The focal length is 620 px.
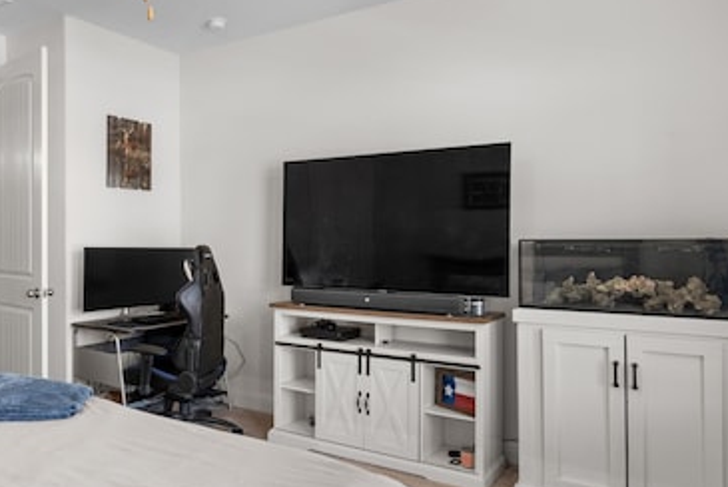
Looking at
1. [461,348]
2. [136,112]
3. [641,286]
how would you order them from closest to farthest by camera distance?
[641,286]
[461,348]
[136,112]

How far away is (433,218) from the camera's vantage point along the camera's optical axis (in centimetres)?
345

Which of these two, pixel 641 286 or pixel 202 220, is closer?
pixel 641 286

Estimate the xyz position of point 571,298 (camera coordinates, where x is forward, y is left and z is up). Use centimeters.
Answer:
(302, -93, -25)

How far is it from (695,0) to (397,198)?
1.66m

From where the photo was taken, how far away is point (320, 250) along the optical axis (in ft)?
12.6

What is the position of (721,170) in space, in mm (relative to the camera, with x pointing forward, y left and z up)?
(3054, -1585, 331)

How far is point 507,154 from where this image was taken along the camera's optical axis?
3.28m

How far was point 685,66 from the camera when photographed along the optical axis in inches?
123

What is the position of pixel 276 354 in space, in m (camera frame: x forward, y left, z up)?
(3.70, 0.54, -0.67)

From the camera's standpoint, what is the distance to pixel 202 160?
4.52 m

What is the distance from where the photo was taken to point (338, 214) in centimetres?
377

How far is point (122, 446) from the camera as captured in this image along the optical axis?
1.60 m

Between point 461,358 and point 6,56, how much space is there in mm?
3552

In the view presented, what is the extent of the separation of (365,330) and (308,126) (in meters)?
1.39

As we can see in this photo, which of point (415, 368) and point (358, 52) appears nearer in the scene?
point (415, 368)

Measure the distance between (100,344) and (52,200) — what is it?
3.24 ft

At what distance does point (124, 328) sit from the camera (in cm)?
364

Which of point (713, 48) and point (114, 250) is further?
point (114, 250)

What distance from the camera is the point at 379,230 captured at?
362cm

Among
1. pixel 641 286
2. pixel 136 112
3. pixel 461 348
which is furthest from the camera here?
pixel 136 112

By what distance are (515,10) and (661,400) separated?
2071mm

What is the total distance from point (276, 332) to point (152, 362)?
0.75m
